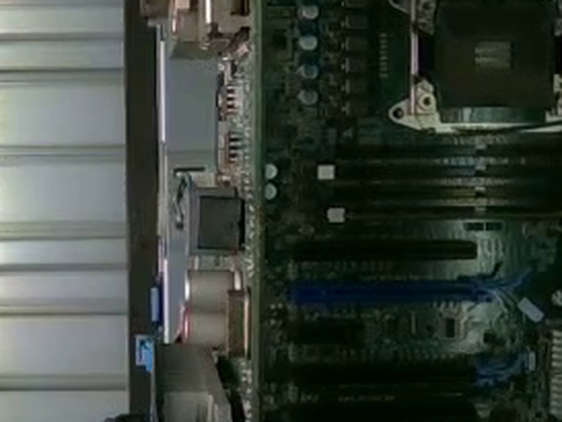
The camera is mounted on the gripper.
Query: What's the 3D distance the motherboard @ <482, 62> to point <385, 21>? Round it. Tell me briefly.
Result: Estimated: 5cm.
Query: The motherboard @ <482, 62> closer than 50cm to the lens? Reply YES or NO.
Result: YES
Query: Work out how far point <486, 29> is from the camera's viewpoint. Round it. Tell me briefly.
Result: Approximately 42cm.
